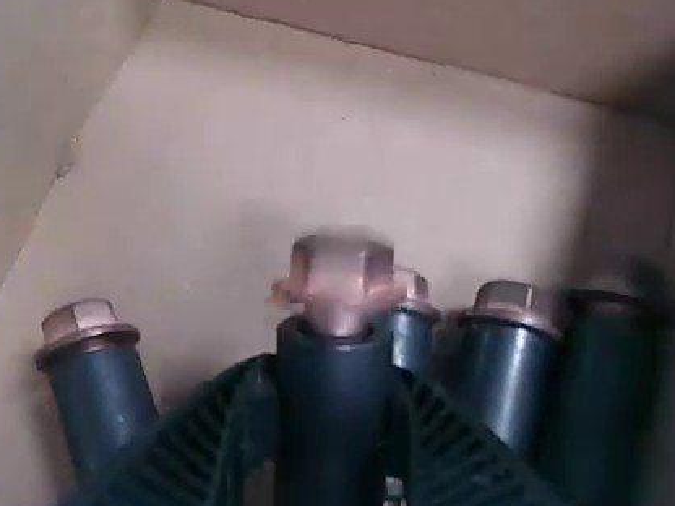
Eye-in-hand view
**Question:** Quick one: depth of the cardboard box at <472, 4>, in millimeters?
**Answer:** By my estimate, the cardboard box at <472, 4> is 163mm from the camera.

**Question:** How much farther into the scene does the point at <145, 130> lie than the point at <96, 435>, in millimeters?
**Answer:** The distance from the camera to the point at <145, 130> minus the distance to the point at <96, 435> comes out to 50mm.

**Question:** Please report the distance between the lens and the point at <154, 140>. (Unit: millimeters)
**Answer:** Measured from the camera, the point at <154, 140> is 184mm away.

